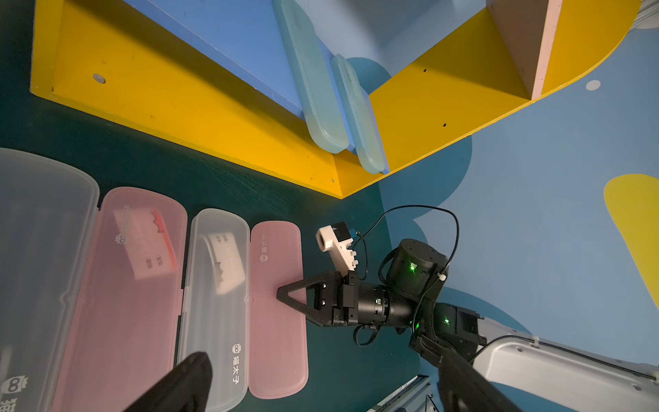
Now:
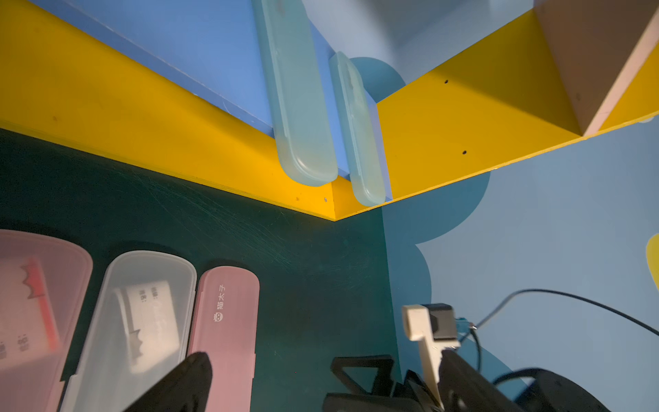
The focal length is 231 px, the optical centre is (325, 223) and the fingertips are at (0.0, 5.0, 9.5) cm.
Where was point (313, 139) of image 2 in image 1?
[332, 116]
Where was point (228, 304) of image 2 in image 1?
[269, 248]
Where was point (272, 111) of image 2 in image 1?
[300, 98]
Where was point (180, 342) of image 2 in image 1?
[245, 276]
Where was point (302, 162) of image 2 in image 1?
[326, 132]
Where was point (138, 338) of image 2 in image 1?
[220, 268]
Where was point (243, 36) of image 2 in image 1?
[276, 47]
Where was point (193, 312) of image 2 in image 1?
[250, 256]
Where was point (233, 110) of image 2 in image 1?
[278, 98]
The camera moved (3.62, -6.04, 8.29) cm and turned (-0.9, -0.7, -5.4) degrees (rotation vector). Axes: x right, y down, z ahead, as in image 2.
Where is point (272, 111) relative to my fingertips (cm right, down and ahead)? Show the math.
Same point in image 1: (300, 98)
Lens distortion: small
With the camera's turn undone = (300, 98) rotated by (0.9, 0.7, 5.4) degrees = (315, 92)
Disparity in x = 315 − 272 = 43 px
Pixels from centre = 315 − 325 = -10 px
Depth = (focal length × move right − pixels from centre × move ahead) / disparity = (231 × 3.62 − (-10) × 8.29) / 43 = (836.22 − (-82.9)) / 43 = 919.12 / 43 = 21.4 cm
Right of the camera ≈ -4.9 cm
Down from the camera ≈ -9.8 cm
From the fingertips = (right, down, depth) − fingertips = (-4.9, -9.8, 21.4) − (0.0, 5.0, 9.5) = (-4.9, -14.8, 11.9) cm
Between the fingers? no
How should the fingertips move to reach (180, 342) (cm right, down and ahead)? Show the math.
Same point in image 1: (245, 276)
Lens distortion: small
With the camera's turn undone = (245, 276) rotated by (0.9, 0.7, 5.4) degrees = (244, 264)
Disparity in y = 264 − 342 = -78 px
Pixels from centre = 264 − 223 = 41 px
Depth = (focal length × move down − pixels from centre × move ahead) / disparity = (231 × (-6.04) − 41 × 8.29) / (-78) = (-1395.24 − 339.89) / (-78) = -1735.13 / (-78) = 22.2 cm
Right of the camera ≈ -13.9 cm
Down from the camera ≈ 10.7 cm
From the fingertips = (right, down, depth) − fingertips = (-13.9, 10.7, 22.2) − (0.0, 5.0, 9.5) = (-13.9, 5.7, 12.7) cm
Between the fingers? no
